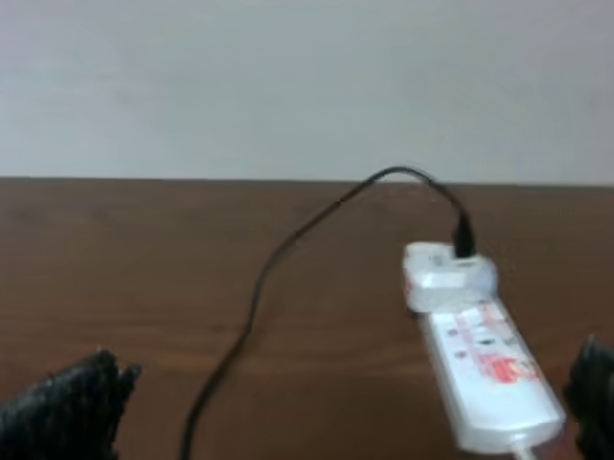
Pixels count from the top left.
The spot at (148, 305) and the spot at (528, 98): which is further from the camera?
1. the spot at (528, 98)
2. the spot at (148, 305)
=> 1
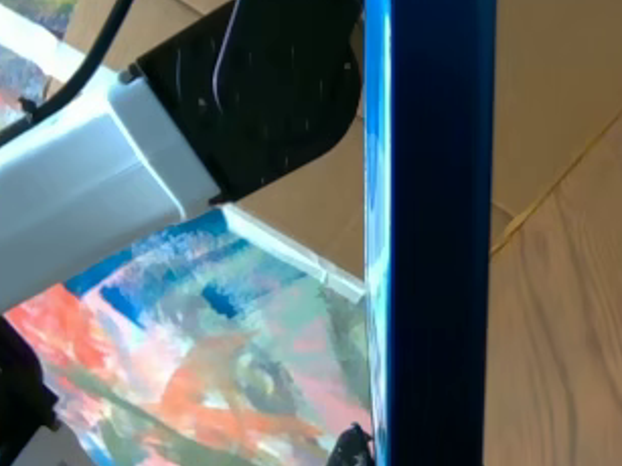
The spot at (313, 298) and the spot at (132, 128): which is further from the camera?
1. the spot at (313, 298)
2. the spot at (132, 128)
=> 1
